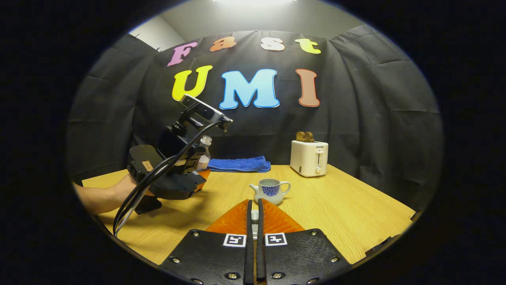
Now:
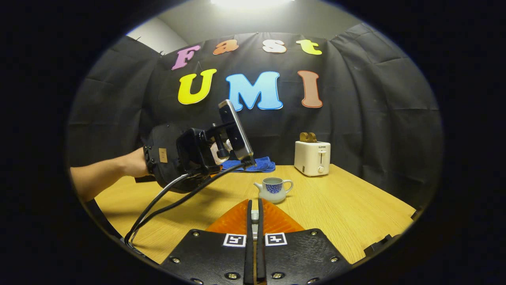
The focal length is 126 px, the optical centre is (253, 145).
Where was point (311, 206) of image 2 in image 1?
[310, 208]
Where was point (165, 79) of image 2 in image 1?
[160, 76]
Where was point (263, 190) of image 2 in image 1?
[260, 192]
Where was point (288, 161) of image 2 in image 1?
[284, 161]
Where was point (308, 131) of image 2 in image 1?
[305, 130]
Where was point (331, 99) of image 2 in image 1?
[329, 99]
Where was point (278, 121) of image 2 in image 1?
[275, 119]
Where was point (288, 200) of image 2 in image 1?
[286, 202]
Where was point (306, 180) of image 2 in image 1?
[302, 181]
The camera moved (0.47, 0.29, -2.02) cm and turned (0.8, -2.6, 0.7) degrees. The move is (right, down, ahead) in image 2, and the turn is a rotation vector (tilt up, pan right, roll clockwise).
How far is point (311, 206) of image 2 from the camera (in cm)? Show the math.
Match in image 1: (310, 208)
Lens distortion: too large to triangulate
Estimated depth: about 26.7 cm
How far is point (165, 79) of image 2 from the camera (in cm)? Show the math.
Match in image 1: (160, 76)
Lens distortion: too large to triangulate
Estimated depth: about 72.9 cm
